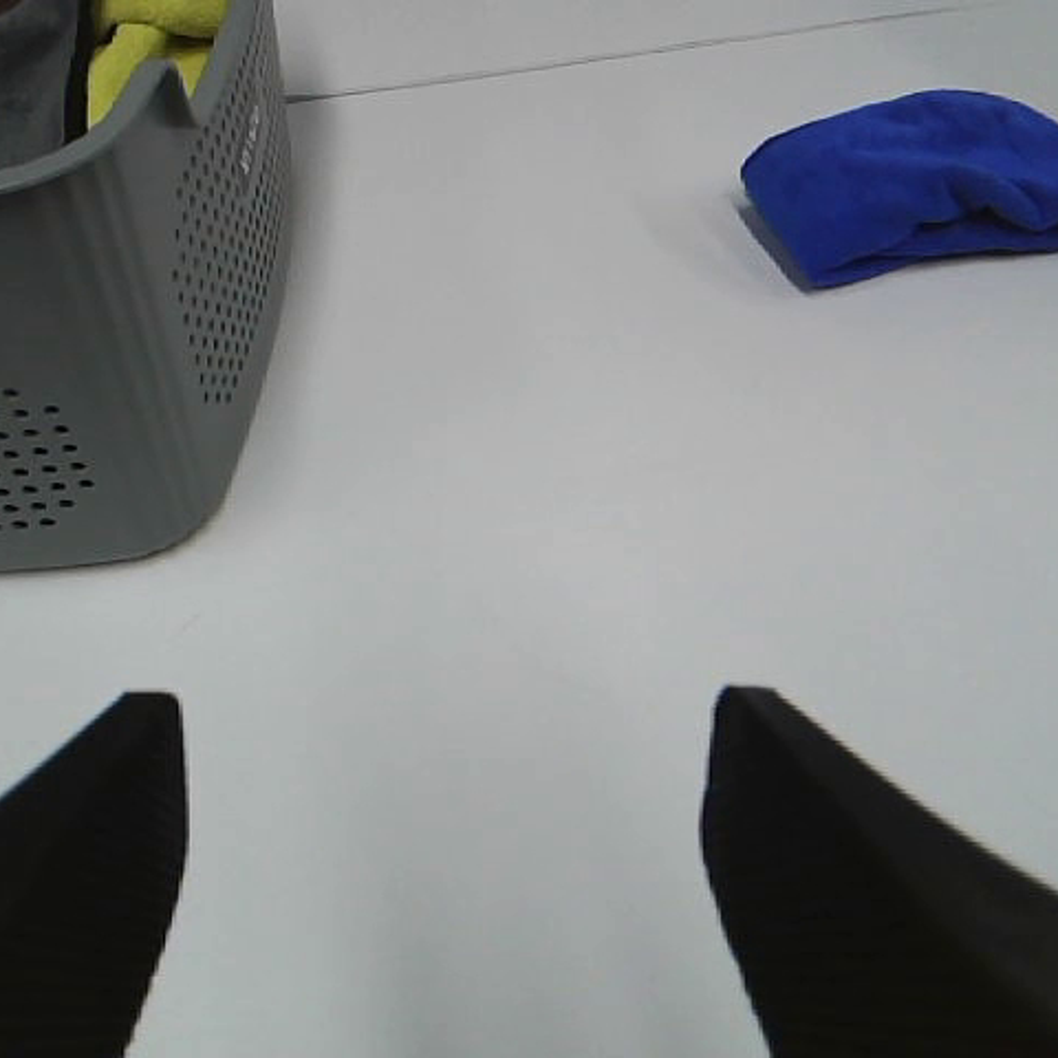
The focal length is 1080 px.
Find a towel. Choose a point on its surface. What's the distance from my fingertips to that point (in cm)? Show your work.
Where the fingertips would meet: pixel (442, 766), depth ≈ 12.1 cm
Towel: pixel (876, 188), depth ≈ 52.9 cm
Ahead = object depth − fingertip depth = 52.9 − 12.1 = 40.8 cm
Right of the fingertips ≈ 20.9 cm
Down from the fingertips ≈ -17.3 cm
Total distance = √(ahead² + right² + down²) = √(40.8² + 20.9² + (-17.3)²) = 49.0 cm
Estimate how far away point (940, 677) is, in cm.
40.6
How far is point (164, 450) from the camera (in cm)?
41.4
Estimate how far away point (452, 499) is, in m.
0.47
